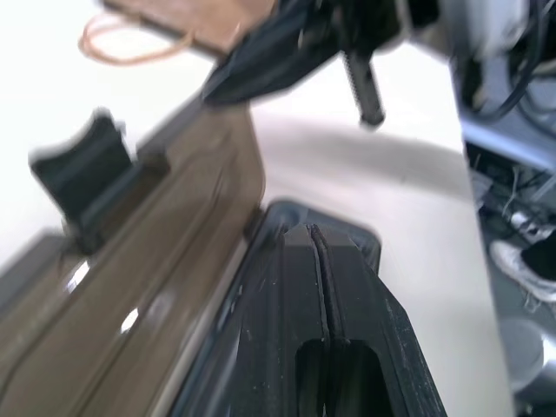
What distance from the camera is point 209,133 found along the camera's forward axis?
16.6 centimetres

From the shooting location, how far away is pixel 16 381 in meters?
0.10

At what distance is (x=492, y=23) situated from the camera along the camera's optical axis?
0.13 meters

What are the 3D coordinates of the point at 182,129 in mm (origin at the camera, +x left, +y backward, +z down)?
(41, -147, -35)

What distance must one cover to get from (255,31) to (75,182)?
101 millimetres

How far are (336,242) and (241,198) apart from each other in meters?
0.14

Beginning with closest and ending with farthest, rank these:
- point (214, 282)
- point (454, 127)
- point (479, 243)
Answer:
point (214, 282) → point (479, 243) → point (454, 127)

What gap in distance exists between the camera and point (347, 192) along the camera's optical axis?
0.891 ft

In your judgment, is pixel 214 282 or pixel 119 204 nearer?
pixel 119 204

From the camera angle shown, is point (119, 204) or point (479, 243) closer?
point (119, 204)

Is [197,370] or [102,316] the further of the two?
[197,370]

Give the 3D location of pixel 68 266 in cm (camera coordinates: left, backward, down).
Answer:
(6.9, -11.1, 1.8)

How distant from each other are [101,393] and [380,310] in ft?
0.40

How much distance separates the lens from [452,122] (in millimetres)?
397

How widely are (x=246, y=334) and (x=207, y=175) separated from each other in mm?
121

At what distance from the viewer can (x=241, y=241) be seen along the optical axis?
21.3 centimetres

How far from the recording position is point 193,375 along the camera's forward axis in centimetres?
15.8

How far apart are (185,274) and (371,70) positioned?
0.14 meters

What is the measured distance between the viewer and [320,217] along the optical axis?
227mm

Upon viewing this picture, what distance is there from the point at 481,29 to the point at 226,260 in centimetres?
16.2

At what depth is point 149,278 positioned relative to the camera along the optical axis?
0.489 ft

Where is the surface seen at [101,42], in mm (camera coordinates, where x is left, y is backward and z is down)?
(179, -341, -171)

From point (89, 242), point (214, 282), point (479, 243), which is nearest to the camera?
point (89, 242)
